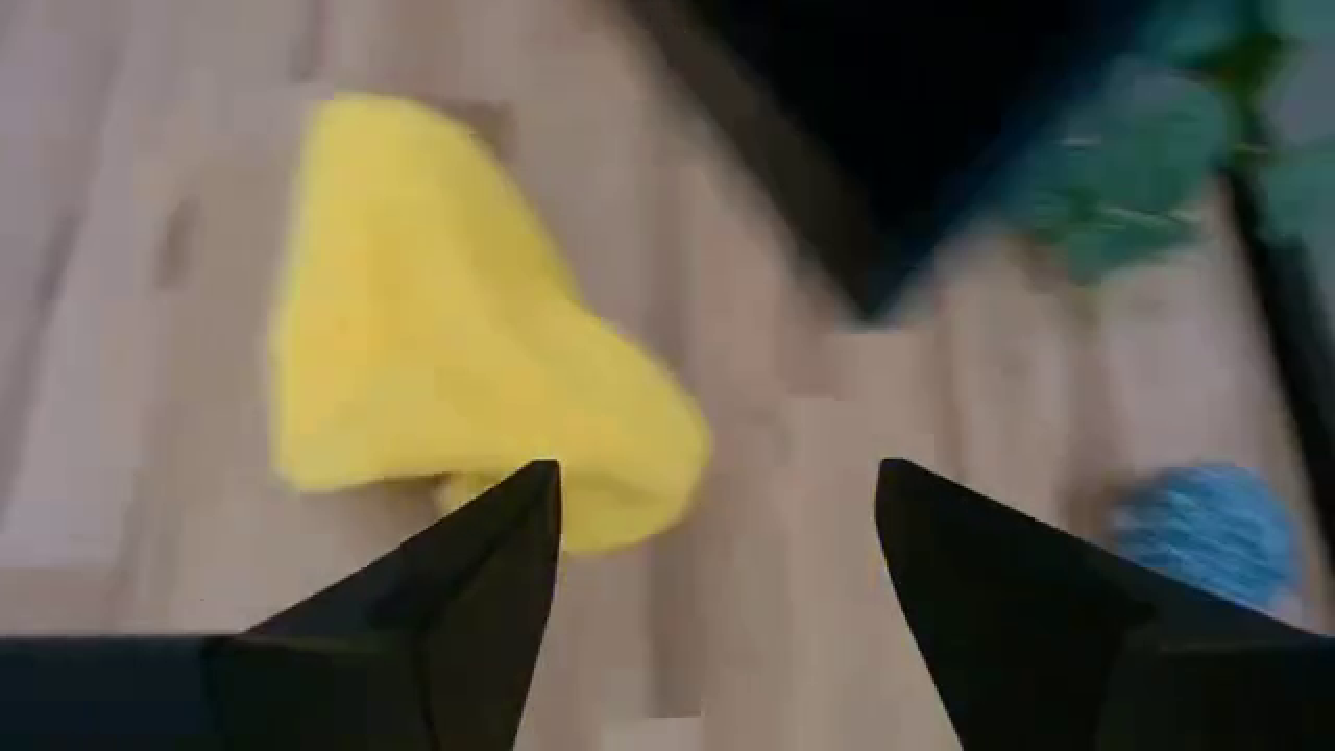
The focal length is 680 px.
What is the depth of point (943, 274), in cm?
33.1
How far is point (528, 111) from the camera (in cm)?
31.7
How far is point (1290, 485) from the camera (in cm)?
33.3
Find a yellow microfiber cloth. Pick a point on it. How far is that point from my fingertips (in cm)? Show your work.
Where the fingertips would meet: pixel (734, 494), depth ≈ 10.9 cm
Yellow microfiber cloth: pixel (451, 374), depth ≈ 26.6 cm
Forward = object depth − fingertip depth = 26.6 − 10.9 = 15.7 cm
Right of the fingertips ≈ -9.6 cm
Down from the fingertips ≈ -2.0 cm
Total distance = √(forward² + right² + down²) = √(15.7² + (-9.6)² + (-2.0)²) = 18.5 cm
